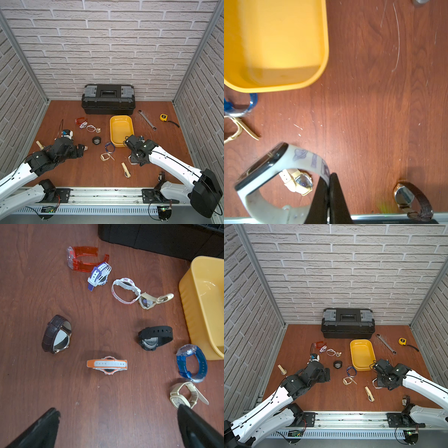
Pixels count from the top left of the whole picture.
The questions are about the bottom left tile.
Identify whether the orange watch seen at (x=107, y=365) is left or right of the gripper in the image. The orange watch seen at (x=107, y=365)? left.
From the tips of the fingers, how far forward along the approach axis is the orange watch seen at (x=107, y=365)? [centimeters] Around 11.4 cm forward.
